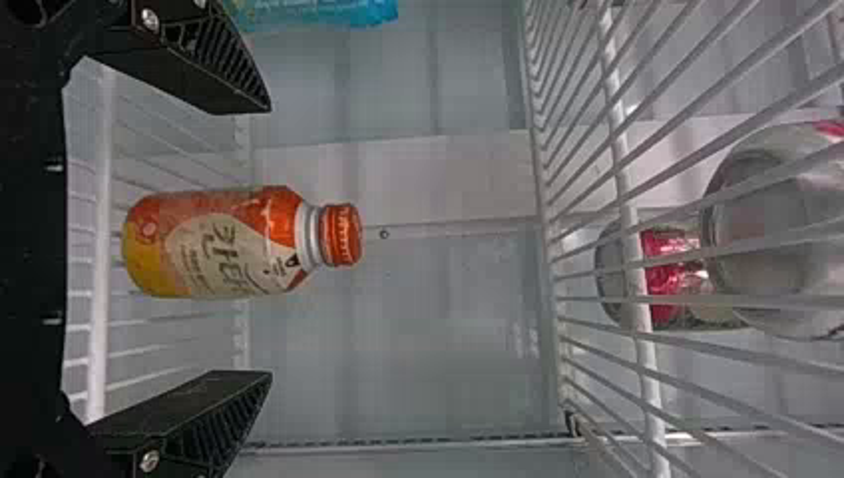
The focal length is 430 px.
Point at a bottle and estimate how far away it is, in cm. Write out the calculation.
Position in the image: (227, 243)
Edge pixels: (122, 250), (360, 235)
Size in pixels = √((360 - 122)² + (250 - 235)²) = 238 px
Physical size ≈ 13.4 cm
Depth = focal length · physical size / size in pixels = 430 · 13.4 / 238 = 24.2 cm
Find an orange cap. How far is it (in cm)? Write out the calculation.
Position in the image: (341, 230)
Edge pixels: (341, 206), (341, 265)
Size in pixels = 265 - 206 = 59 px
Physical size ≈ 3.4 cm
Depth = focal length · physical size / size in pixels = 430 · 3.4 / 59 = 24.8 cm
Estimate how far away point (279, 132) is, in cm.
43.8
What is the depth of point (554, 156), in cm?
35.8
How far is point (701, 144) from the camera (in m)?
0.39
